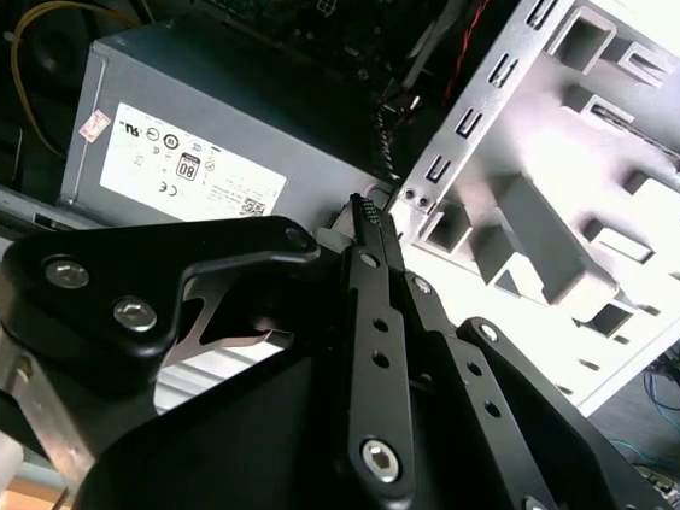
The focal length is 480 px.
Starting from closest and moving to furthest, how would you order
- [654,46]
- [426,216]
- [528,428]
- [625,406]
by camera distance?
1. [528,428]
2. [426,216]
3. [654,46]
4. [625,406]

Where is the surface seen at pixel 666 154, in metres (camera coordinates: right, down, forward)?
(0.244, -0.075, 0.359)

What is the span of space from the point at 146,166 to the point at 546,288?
8.72 inches

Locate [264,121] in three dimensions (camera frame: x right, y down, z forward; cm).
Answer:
(-3.2, -5.7, 20.4)

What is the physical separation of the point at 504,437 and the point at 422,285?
5.4cm

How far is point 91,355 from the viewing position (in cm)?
6.9

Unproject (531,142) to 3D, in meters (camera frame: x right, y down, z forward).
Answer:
(0.142, -0.083, 0.357)

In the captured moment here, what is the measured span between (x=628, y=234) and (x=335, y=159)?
0.30 metres

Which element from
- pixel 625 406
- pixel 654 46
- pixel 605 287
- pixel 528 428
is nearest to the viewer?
pixel 528 428

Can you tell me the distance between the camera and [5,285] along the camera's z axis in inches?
2.82

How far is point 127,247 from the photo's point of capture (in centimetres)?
8.8

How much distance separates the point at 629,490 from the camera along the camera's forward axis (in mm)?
84

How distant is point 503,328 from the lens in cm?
45.5

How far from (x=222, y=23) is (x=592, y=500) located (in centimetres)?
32.8

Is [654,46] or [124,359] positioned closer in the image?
[124,359]

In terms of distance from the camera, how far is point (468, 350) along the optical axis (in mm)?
102

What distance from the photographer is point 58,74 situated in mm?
338

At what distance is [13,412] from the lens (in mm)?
82

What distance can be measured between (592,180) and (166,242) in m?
0.36

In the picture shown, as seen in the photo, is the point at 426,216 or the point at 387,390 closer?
the point at 387,390

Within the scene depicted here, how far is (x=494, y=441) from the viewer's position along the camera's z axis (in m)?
0.08

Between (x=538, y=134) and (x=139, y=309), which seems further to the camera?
(x=538, y=134)

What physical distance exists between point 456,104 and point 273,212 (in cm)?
9.4
